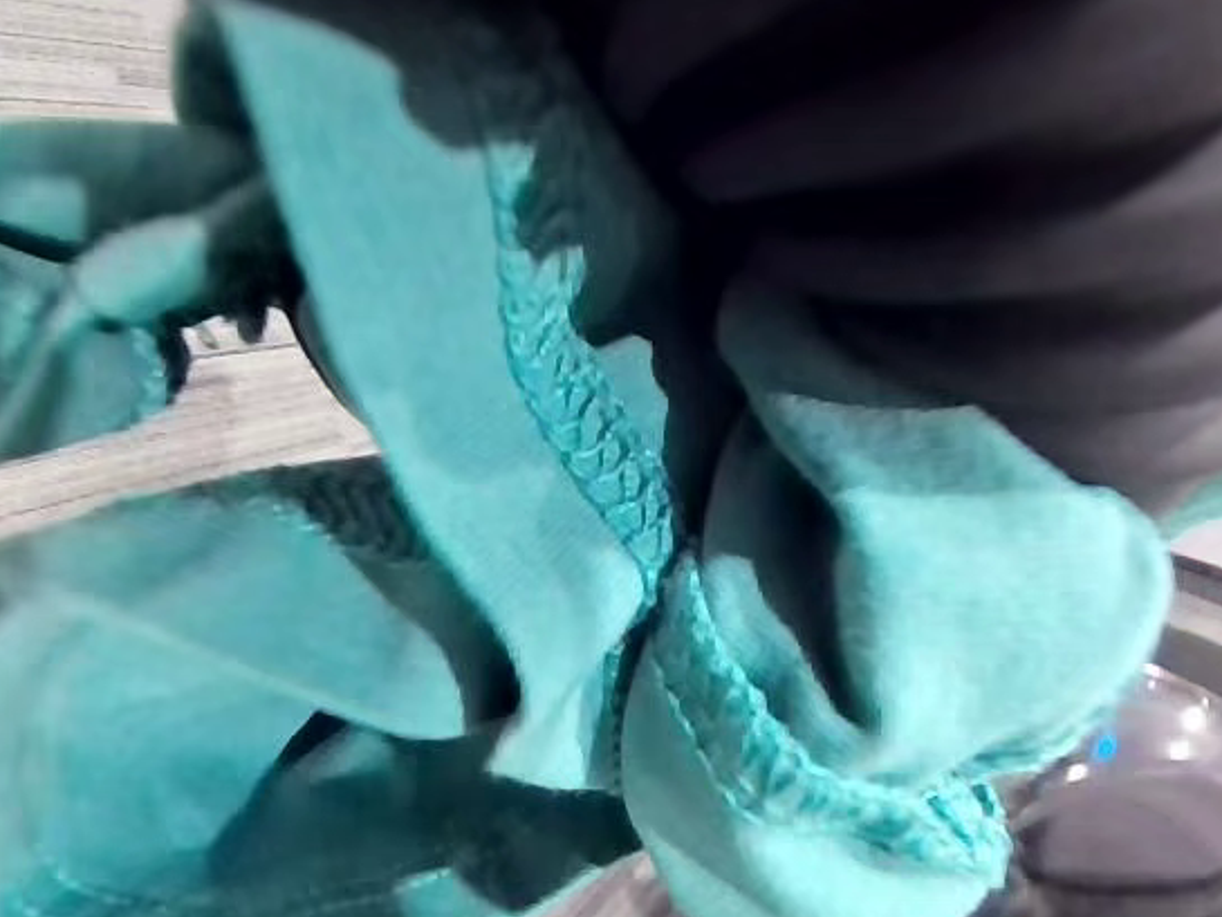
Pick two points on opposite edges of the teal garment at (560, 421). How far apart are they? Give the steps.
Physical span ≈ 10.4 cm
Opposite edges: (560, 52), (560, 895)
Apparent span = 895 - 52 = 843 px
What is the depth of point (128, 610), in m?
0.07
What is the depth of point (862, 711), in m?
0.06
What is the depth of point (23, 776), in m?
0.09
